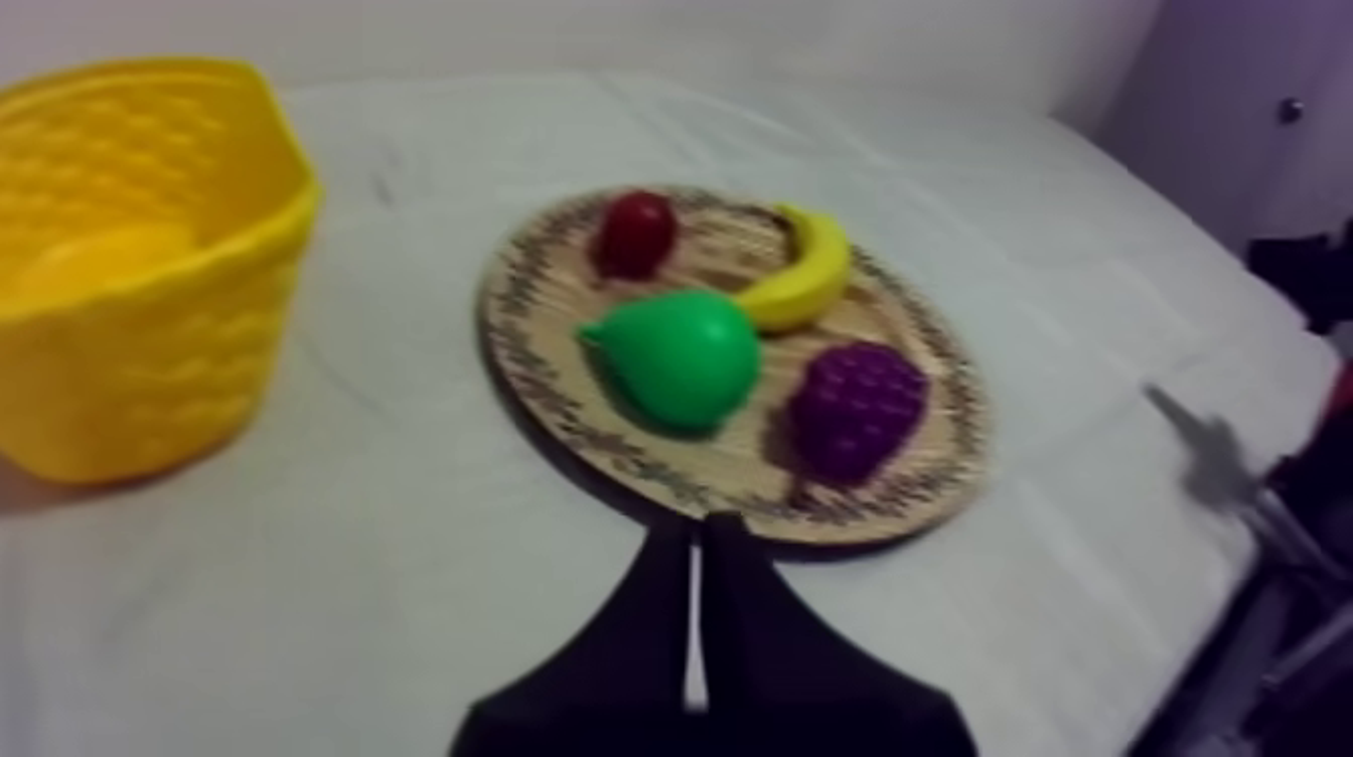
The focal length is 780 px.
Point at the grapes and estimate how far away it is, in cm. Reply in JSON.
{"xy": [854, 411], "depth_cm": 37.6}
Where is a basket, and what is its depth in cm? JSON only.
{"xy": [127, 282], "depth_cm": 21.4}
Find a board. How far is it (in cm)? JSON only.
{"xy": [530, 363], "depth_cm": 39.7}
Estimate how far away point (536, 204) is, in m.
0.53
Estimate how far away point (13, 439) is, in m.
0.23
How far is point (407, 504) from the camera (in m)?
0.33
